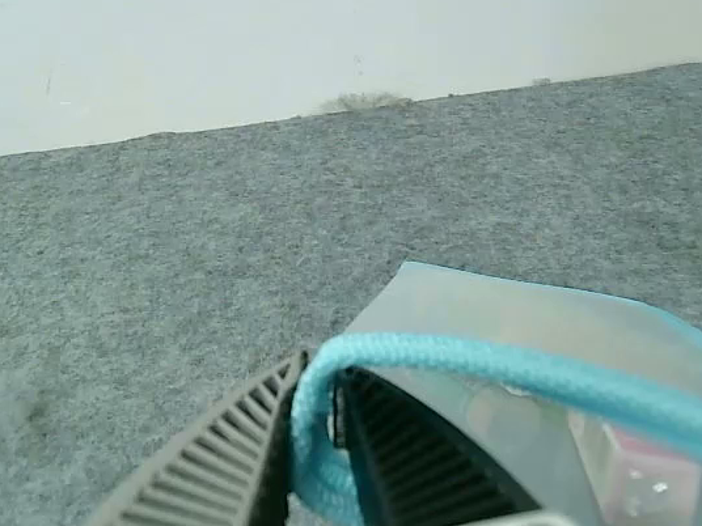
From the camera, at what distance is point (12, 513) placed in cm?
24.4

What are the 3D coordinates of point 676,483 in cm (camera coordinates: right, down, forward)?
(11.3, 7.7, 20.1)

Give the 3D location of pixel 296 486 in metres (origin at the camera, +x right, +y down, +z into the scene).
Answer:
(-0.010, 0.042, 0.111)

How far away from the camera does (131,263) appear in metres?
0.358

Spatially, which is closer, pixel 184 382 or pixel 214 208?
pixel 184 382

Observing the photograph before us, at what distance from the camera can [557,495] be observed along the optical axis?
20.5cm

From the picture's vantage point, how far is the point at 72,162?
0.455 m

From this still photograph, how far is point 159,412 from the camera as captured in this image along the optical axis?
0.902 feet

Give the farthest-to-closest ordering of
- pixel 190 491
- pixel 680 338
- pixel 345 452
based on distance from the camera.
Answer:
pixel 680 338 → pixel 345 452 → pixel 190 491

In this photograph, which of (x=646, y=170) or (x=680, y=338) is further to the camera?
(x=646, y=170)

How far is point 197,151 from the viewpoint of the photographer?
0.454 m

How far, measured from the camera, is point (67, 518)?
240 mm

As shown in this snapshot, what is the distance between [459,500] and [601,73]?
1.629ft

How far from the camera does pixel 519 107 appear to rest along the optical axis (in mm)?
464

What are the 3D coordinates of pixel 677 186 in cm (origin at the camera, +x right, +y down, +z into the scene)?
(20.6, -4.8, 36.7)

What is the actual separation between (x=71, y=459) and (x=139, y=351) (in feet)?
0.202

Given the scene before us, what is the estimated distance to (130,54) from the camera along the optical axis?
1.480 ft

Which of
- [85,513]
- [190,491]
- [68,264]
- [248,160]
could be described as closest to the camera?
[190,491]

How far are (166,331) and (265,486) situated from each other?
0.239 m

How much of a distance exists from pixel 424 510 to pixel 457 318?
20.2cm

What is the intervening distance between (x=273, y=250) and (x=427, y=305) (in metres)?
0.110

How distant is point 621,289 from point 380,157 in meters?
0.192

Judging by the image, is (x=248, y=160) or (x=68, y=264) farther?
(x=248, y=160)
